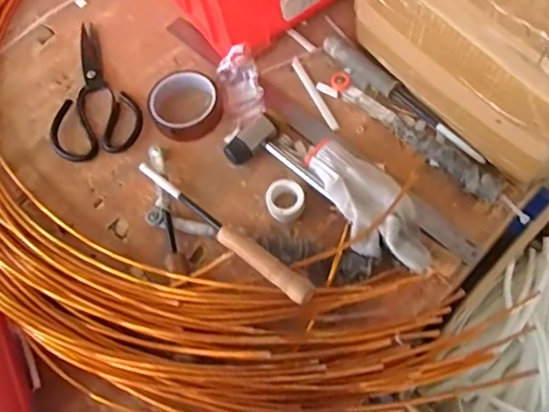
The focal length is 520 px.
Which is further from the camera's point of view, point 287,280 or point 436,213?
point 436,213

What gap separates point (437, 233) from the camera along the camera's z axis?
0.61m

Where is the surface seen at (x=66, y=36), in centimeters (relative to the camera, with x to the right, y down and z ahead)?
(-31.5, -25.8, 80.2)

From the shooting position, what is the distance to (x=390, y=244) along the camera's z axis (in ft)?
1.81

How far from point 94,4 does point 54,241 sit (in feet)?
1.29

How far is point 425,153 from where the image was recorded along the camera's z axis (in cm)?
63.8

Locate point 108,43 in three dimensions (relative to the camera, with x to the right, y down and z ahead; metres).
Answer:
(-0.247, -0.245, 0.786)

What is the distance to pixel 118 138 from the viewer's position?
70.8 cm

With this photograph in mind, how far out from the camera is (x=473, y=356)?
0.56 m

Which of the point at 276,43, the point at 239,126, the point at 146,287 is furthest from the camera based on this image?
the point at 276,43

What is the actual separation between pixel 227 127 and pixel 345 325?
30.0 centimetres

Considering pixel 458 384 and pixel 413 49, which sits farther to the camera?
pixel 413 49

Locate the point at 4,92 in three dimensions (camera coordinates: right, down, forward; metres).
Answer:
(-0.383, -0.164, 0.763)

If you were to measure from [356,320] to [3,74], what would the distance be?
0.61 metres

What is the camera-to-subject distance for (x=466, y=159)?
61.5 cm

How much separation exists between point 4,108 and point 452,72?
60.5 centimetres

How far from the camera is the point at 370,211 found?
582 millimetres

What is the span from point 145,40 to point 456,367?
614 millimetres

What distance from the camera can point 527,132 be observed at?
21.10 inches

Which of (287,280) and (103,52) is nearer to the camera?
(287,280)

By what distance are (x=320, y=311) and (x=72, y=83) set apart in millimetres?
485

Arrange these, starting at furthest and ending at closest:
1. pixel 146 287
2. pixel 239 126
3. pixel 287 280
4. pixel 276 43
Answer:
pixel 276 43
pixel 239 126
pixel 146 287
pixel 287 280

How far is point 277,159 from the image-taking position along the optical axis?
0.67m
